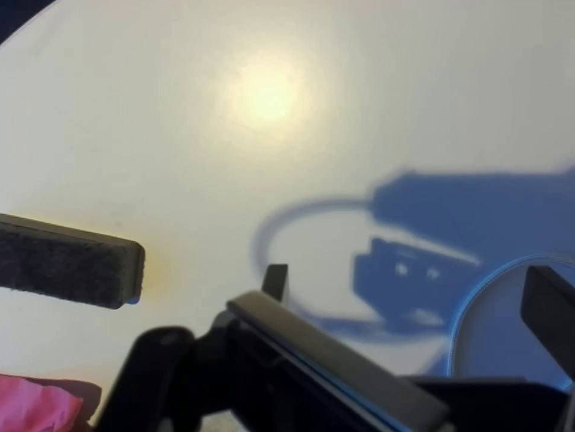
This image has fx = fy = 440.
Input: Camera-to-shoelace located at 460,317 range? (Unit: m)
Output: 0.342m
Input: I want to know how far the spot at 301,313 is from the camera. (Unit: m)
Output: 0.369m
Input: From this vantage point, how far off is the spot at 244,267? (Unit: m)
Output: 0.372m
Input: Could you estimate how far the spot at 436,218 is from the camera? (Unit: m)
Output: 0.336m
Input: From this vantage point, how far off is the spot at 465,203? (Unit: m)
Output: 0.330m
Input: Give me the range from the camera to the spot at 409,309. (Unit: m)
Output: 0.351m
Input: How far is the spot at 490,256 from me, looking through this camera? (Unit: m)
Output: 0.333m
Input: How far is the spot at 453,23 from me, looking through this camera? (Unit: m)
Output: 0.313m
